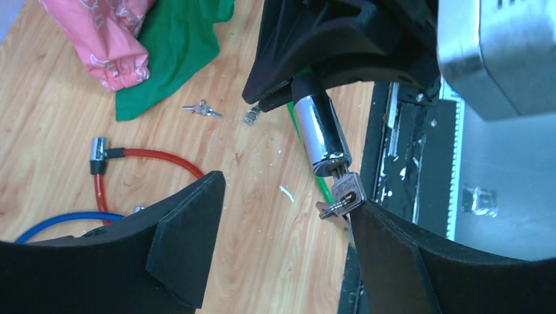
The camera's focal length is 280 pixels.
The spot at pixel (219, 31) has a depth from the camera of 0.54 meters.
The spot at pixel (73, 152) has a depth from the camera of 0.48 meters.
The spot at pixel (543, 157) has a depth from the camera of 0.47 meters.
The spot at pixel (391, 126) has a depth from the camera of 0.49 meters.
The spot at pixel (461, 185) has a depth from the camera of 0.46 meters.
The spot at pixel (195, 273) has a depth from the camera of 0.13 meters.
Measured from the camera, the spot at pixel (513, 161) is 0.47 meters away.
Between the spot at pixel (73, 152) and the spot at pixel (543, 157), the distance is 0.80 meters.
